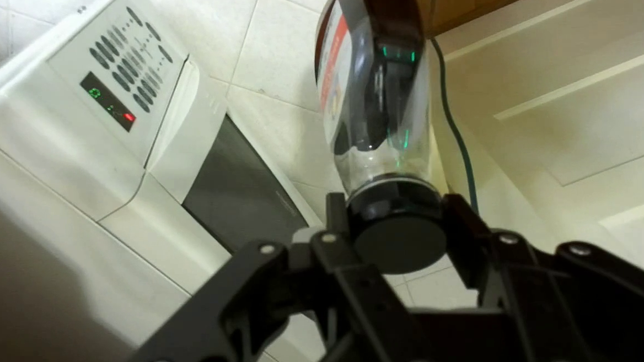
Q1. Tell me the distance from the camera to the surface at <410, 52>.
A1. 0.174m.

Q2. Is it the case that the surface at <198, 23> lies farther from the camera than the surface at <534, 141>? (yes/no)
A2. No.

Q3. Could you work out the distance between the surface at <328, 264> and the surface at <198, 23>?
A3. 0.379m.

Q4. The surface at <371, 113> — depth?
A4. 0.174m.

